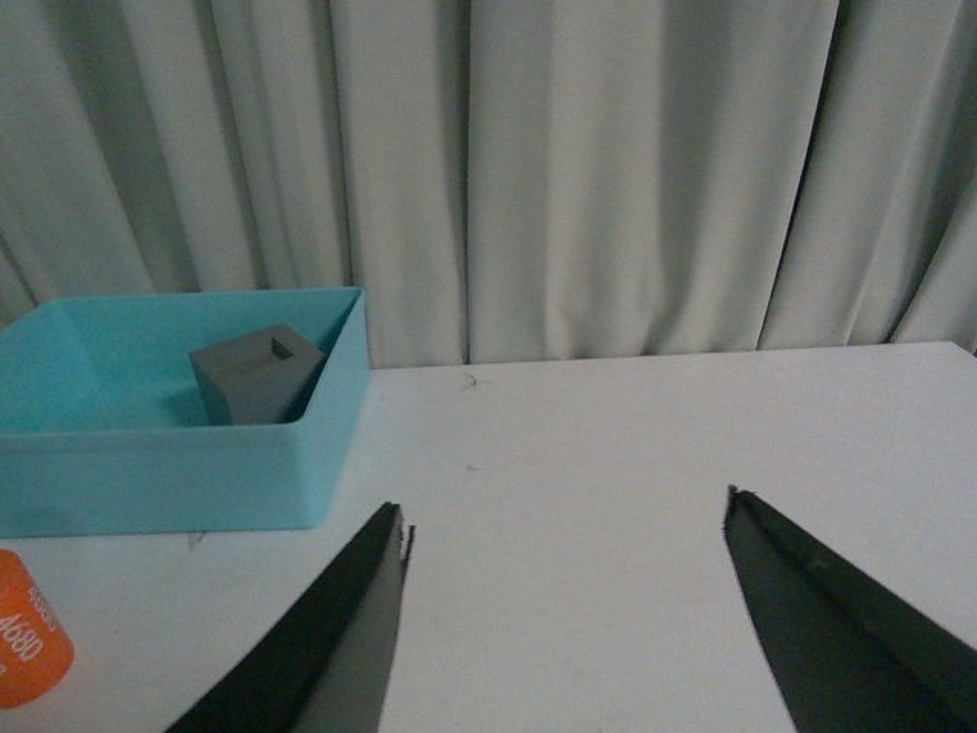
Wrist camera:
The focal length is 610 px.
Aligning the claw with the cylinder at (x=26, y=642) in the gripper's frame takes 10 inches to the left and 9 inches down.
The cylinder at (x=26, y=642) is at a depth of 13 inches.
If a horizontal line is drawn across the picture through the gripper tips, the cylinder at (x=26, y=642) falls below it.
